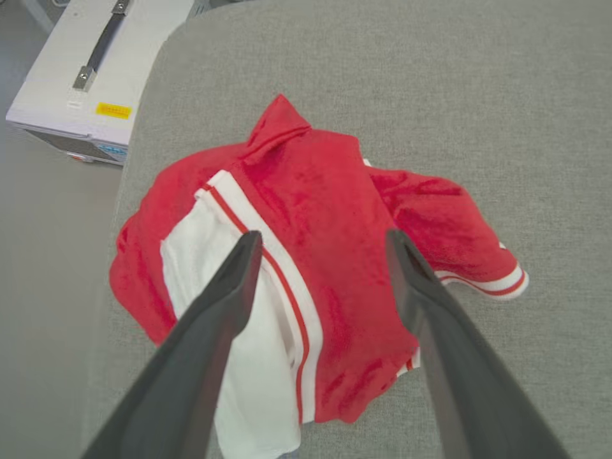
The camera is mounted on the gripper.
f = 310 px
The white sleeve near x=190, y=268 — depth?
The camera is 15.8 cm from the white sleeve near x=190, y=268.
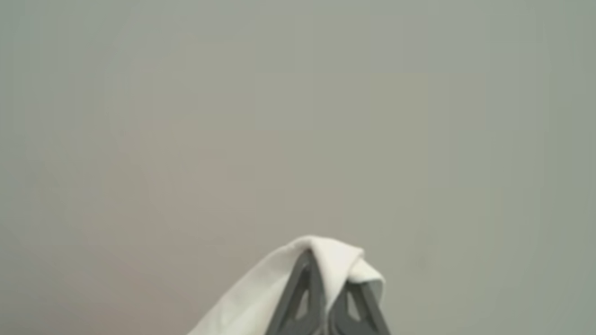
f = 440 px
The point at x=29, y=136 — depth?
The camera is 40.3 cm from the point at x=29, y=136.
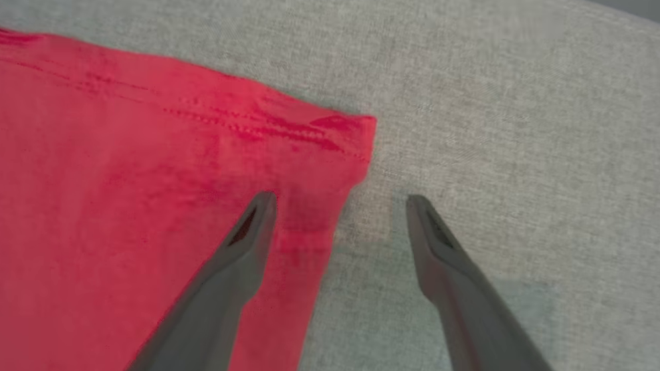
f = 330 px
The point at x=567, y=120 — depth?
The camera is 13.8 cm from the point at x=567, y=120.
